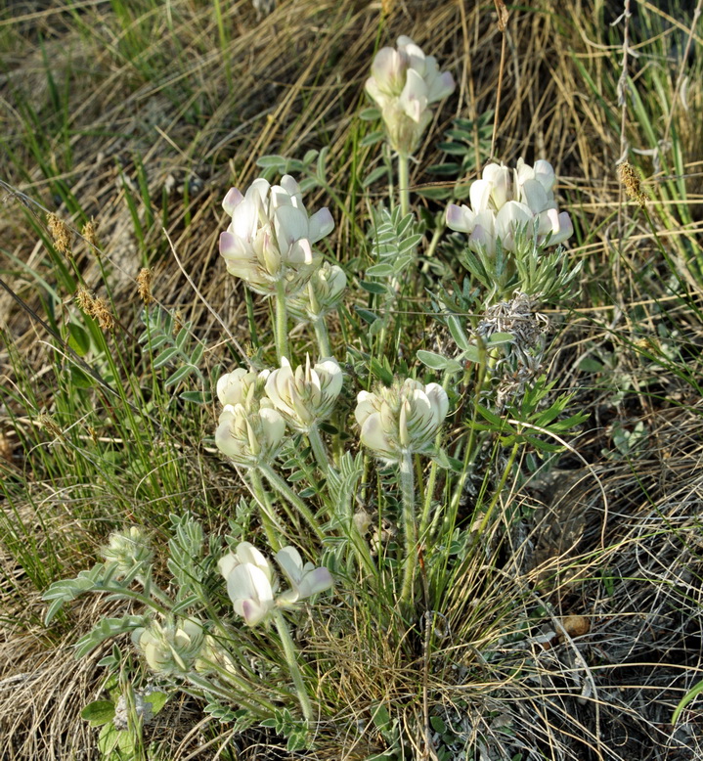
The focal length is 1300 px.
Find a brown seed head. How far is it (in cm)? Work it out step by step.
Pixel: (632, 183)
Edges: (622, 162), (643, 205)
Apparent size = √((643 - 622)² + (205 - 162)²) = 48 px
Real size ≈ 1.9 cm
Depth = focal length × real size / apparent size = 1300 × 1.9 / 48 = 51.5 cm
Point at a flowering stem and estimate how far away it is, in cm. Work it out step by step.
Pixel: (408, 524)
Edges: (408, 452), (408, 601)
Apparent size = 601 - 452 = 149 px
Real size ≈ 5.7 cm
Depth = focal length × real size / apparent size = 1300 × 5.7 / 149 = 49.7 cm
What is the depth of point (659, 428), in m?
0.601
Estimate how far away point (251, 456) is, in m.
0.464
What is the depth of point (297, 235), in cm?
47.8
